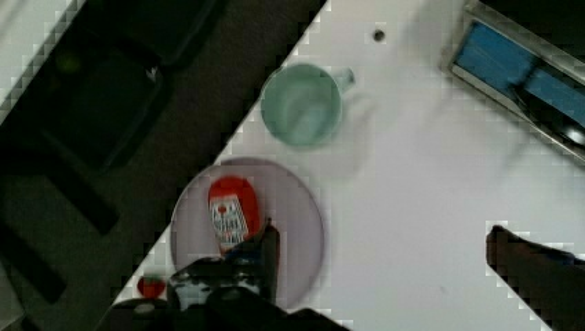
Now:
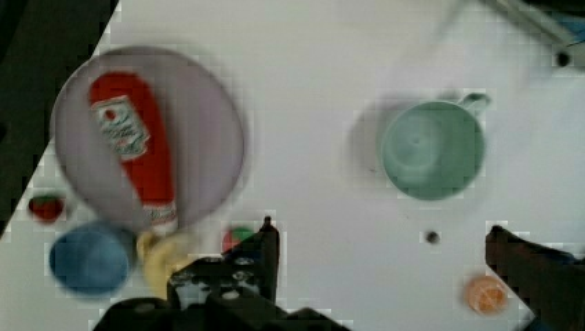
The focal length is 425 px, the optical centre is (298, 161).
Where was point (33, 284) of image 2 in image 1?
out of view
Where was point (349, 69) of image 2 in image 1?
out of view
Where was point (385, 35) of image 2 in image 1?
out of view
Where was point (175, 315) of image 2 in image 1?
on the gripper
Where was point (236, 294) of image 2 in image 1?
on the gripper
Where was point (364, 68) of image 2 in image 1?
out of view
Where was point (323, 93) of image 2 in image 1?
out of view
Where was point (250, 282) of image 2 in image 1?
on the gripper
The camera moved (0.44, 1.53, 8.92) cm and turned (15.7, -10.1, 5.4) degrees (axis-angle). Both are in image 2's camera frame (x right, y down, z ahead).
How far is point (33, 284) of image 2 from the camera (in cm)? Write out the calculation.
Match in image 1: out of view, so can't triangulate
Estimated depth ≈ 52.2 cm
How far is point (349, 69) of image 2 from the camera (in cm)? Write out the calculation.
Match in image 1: out of view, so can't triangulate
Estimated depth ≈ 53.7 cm
